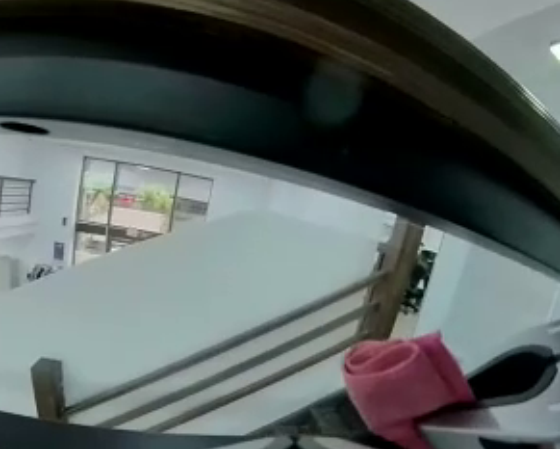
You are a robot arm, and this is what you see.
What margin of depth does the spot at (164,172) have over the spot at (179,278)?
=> Around 5.19m
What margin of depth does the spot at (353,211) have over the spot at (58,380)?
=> Around 1.55m
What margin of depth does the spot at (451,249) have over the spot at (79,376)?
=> Around 1.64m
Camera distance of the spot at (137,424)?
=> Around 1.29m
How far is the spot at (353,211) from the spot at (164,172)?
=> Around 5.17m
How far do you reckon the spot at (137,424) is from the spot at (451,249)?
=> Around 3.26m
